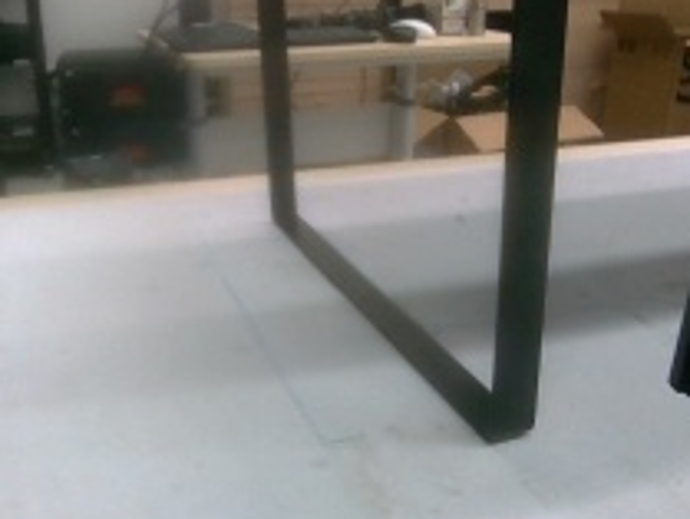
**Question:** Compare the depth of pixel 536,421 and pixel 31,249. Which is farther? Return JSON.
**Answer:** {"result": "pixel 31,249"}

**Question:** Could you estimate how far pixel 661,368 is from the camera (inches)? Return JSON.
**Answer:** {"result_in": 10.6}

**Question:** Pixel 103,276 is how far from the camera (inches)? Return JSON.
**Answer:** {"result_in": 12.5}

**Question:** Of pixel 335,497 and pixel 440,428, which lies nearer to the camera? Return JSON.
**Answer:** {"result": "pixel 335,497"}

**Question:** Say the depth of pixel 635,160. Report lengths in inches. Return JSON.
**Answer:** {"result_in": 20.6}

